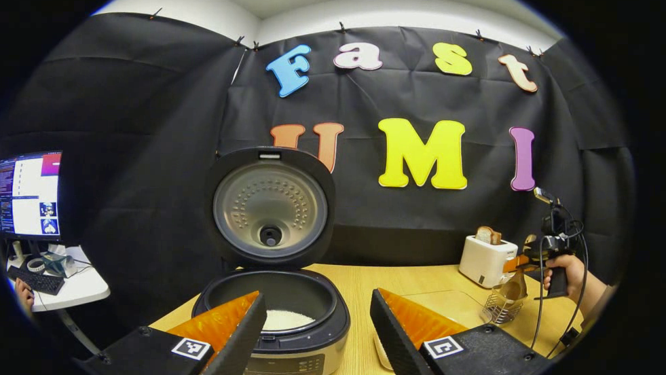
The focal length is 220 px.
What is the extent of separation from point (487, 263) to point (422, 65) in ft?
2.84

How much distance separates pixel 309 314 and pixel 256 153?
31.6 centimetres

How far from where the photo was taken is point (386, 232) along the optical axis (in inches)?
29.18

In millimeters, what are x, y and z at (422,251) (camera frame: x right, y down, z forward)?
(337, 264, 720)

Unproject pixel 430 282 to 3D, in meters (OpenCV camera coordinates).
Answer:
(0.315, 0.331, 0.569)

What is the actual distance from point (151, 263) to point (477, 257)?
1206mm

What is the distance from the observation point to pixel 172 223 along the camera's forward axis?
27.53 inches

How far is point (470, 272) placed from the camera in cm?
54.9

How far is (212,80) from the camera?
2.700 feet

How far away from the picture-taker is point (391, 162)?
2.467 feet

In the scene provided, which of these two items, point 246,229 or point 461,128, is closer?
point 246,229

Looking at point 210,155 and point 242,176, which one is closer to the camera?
point 242,176

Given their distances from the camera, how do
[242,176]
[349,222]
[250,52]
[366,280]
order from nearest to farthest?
1. [242,176]
2. [366,280]
3. [349,222]
4. [250,52]

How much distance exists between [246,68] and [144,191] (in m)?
0.85

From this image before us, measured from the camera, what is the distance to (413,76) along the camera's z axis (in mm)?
732

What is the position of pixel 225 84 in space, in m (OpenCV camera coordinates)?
(-0.540, -0.620, 0.898)

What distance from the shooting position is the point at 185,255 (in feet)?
2.42

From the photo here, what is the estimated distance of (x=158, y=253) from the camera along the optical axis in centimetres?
62.8

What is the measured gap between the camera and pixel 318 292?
31.1cm

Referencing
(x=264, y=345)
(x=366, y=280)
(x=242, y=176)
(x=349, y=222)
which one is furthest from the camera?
(x=349, y=222)

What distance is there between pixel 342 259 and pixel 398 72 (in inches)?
35.15

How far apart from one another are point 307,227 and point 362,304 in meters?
0.29

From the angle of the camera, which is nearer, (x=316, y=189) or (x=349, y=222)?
(x=316, y=189)
